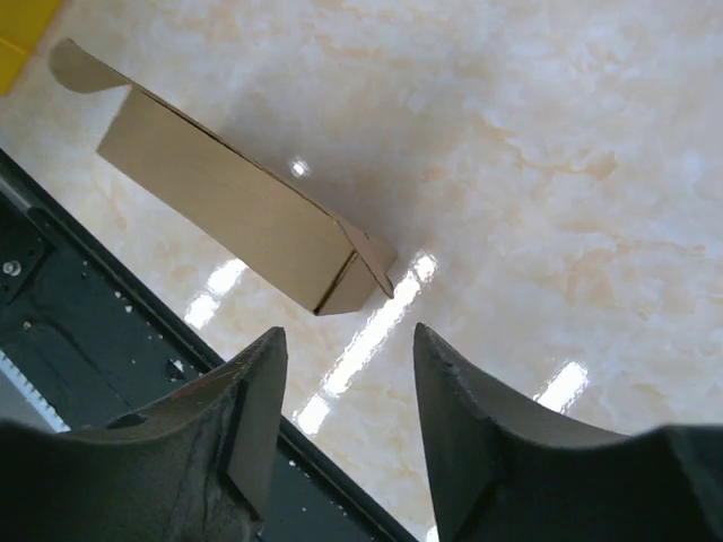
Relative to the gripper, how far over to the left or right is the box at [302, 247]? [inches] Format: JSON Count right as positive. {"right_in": -1}
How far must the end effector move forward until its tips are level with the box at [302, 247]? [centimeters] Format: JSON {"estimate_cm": 8}
